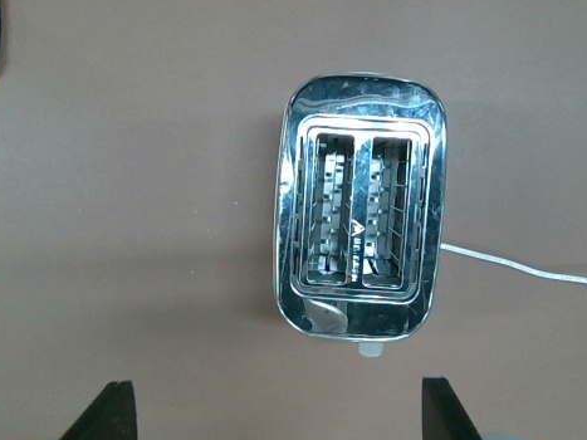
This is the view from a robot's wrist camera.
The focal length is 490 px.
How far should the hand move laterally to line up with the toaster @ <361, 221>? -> 60 millimeters right
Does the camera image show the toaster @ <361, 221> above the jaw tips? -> yes
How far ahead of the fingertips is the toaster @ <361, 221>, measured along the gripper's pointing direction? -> 289 millimeters
